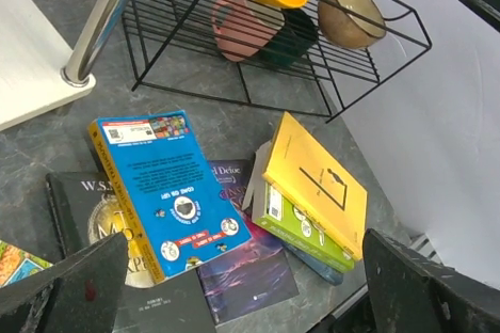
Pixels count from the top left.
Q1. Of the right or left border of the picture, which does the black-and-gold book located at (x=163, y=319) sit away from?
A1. right

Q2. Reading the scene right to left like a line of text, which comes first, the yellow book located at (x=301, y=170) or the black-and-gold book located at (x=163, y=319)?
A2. the yellow book

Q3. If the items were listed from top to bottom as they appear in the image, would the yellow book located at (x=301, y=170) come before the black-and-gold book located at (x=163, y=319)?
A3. yes

